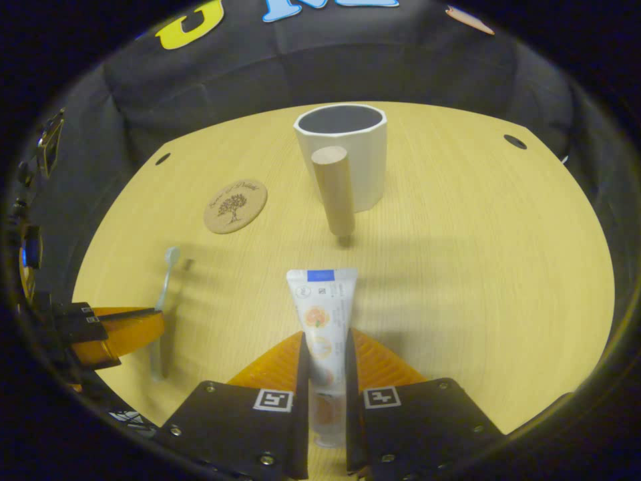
Now determine: the cup located at (343, 153) or the coaster located at (235, 206), which is farther from the camera? Reply in plain English. Depth comparison of the cup located at (343, 153) and the coaster located at (235, 206): the farther is the coaster.
Depth estimate for pixel (360, 159), please. (Unit: centimeters) Reply in plain English. Measured from the camera, pixel (360, 159) is 15.1 cm away.
between pixel (176, 128) and pixel (277, 261) which is further from camera
Reply in plain English. Of the two, pixel (176, 128) and pixel (277, 261), the farther is pixel (176, 128).
